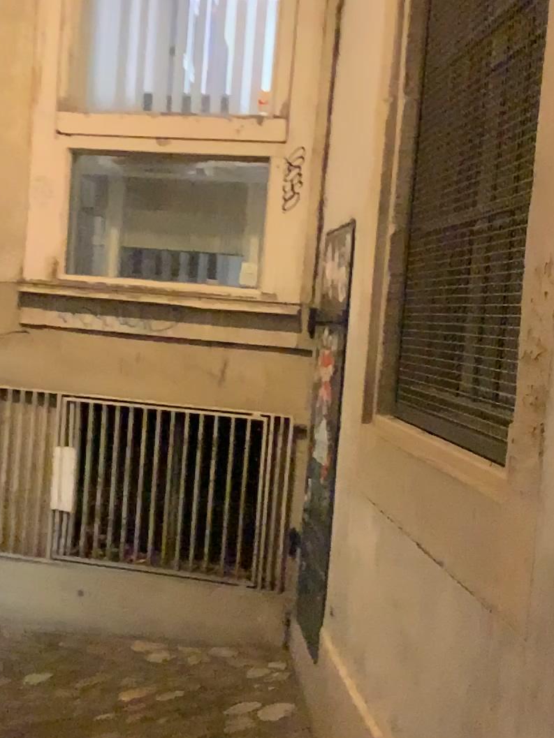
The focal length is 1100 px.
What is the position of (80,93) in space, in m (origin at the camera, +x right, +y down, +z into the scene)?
(-0.71, -1.00, 4.00)

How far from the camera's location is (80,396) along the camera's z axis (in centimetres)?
389

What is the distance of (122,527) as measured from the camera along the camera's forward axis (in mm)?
3912

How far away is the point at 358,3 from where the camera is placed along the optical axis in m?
3.02

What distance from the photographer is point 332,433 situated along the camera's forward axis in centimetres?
315

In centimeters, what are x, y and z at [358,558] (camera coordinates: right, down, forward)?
(19, 44, 257)

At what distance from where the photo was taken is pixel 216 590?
3.83m

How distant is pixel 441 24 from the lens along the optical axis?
93.8 inches

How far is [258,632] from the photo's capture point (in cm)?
373

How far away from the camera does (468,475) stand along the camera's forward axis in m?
1.72

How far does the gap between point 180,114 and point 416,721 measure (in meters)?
2.83

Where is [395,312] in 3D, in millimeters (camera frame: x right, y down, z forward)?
(269, -128, 2516)

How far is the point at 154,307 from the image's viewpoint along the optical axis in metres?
3.81

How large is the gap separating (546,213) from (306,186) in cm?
220
